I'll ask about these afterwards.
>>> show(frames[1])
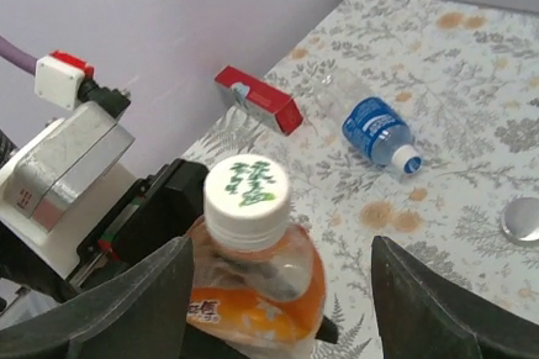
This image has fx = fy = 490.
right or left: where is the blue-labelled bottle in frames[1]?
right
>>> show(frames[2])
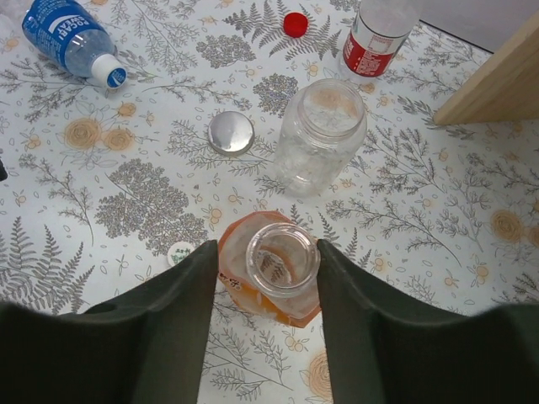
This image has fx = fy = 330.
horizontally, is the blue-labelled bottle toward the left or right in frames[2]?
left
